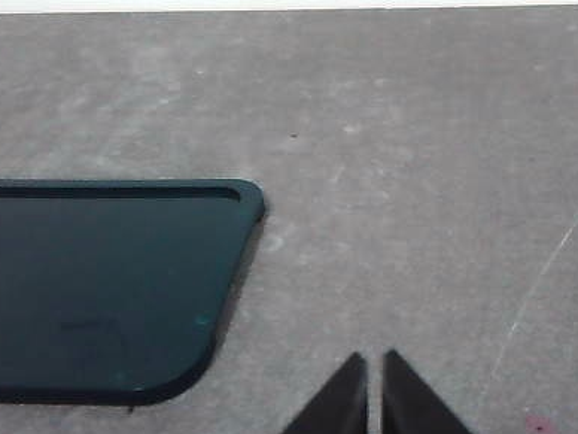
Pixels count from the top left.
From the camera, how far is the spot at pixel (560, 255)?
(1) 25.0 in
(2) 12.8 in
(2)

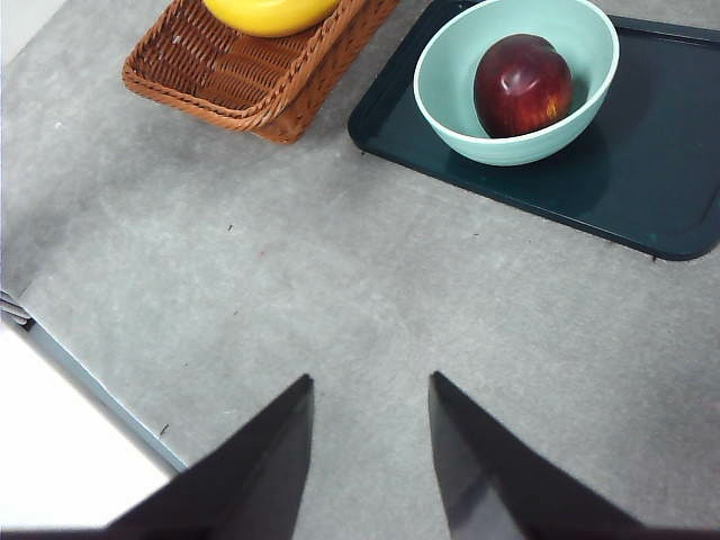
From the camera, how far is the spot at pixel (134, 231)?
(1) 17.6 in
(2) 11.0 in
(1)

